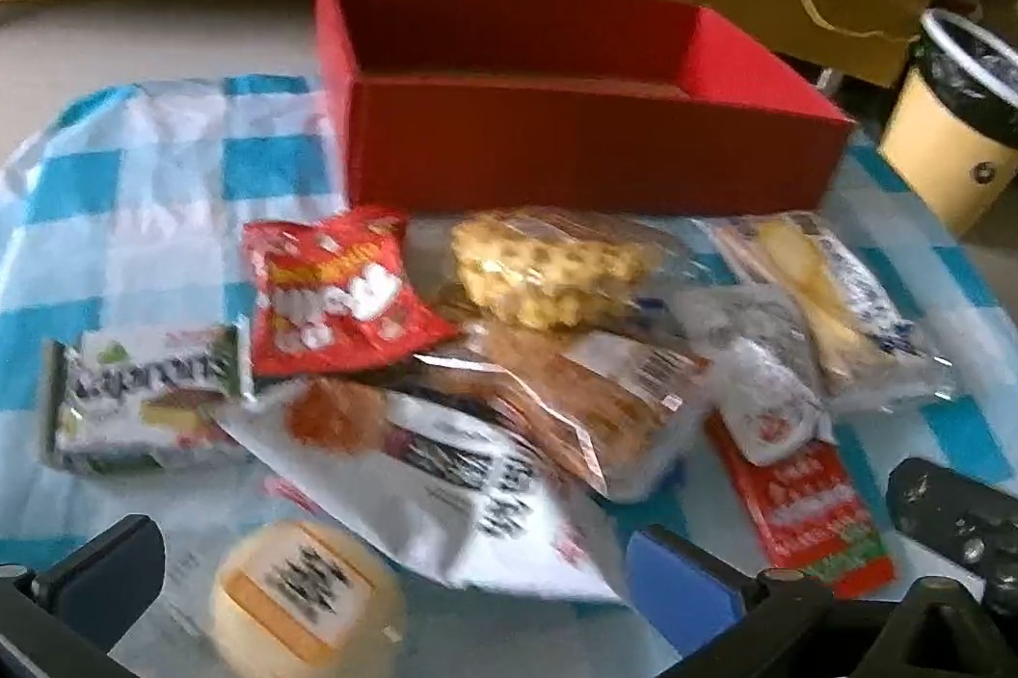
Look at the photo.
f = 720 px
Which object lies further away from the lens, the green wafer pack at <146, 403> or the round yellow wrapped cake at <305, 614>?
the green wafer pack
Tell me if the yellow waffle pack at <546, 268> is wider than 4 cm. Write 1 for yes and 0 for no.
1
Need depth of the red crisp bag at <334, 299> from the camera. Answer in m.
0.290 m
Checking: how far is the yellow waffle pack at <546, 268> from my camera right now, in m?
0.266 m
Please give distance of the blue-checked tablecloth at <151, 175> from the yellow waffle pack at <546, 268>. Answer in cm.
21.1 cm
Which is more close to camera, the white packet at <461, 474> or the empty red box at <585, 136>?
the white packet
